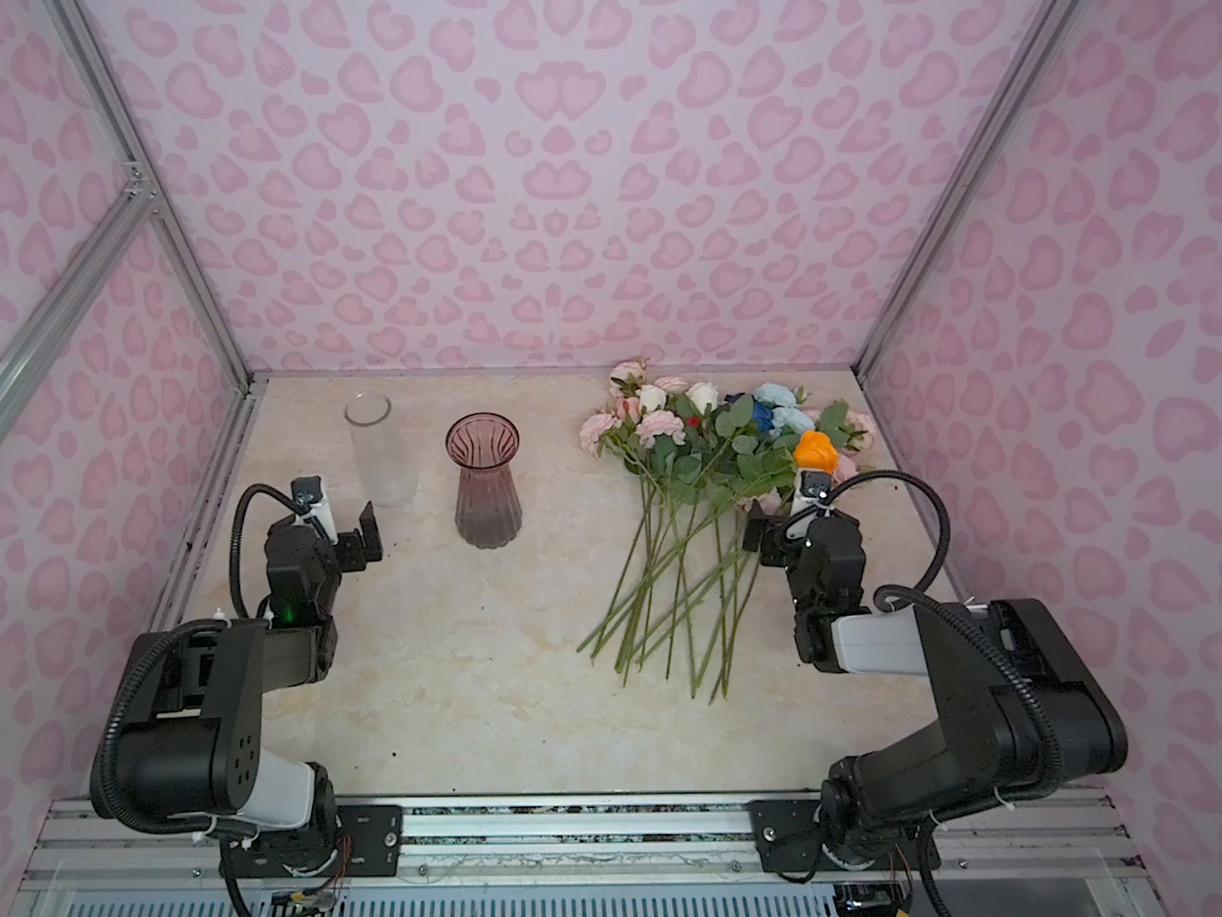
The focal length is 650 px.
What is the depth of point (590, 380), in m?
1.226
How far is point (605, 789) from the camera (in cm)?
78.5
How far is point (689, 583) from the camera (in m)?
0.944
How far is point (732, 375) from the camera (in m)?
1.239
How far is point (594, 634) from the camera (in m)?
0.906
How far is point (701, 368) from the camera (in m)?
1.260
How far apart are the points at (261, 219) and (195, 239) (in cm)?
12.2
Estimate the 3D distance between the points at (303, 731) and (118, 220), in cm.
71.8
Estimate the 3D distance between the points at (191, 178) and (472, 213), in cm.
42.0
